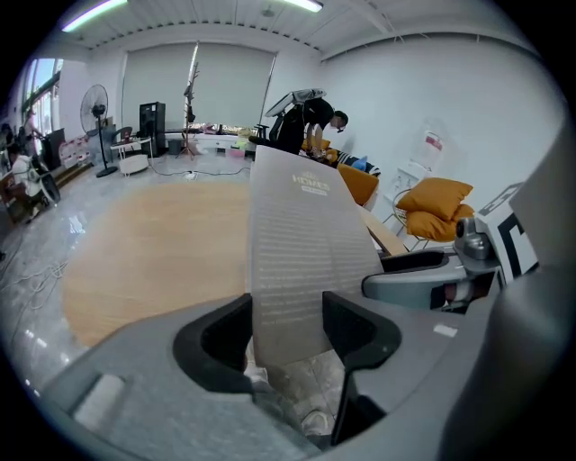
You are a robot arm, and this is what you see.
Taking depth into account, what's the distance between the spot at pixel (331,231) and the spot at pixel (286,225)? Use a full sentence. In the real scene, the spot at pixel (331,231) and the spot at pixel (286,225) are separated by 2 inches, point to point.
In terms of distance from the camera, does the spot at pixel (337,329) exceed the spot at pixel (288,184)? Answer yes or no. No
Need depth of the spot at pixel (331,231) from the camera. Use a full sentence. The spot at pixel (331,231) has a depth from the camera of 5 inches.
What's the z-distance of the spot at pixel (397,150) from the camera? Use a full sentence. The scene depth at the spot at pixel (397,150) is 47 inches.
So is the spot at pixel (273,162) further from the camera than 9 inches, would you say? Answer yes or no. No
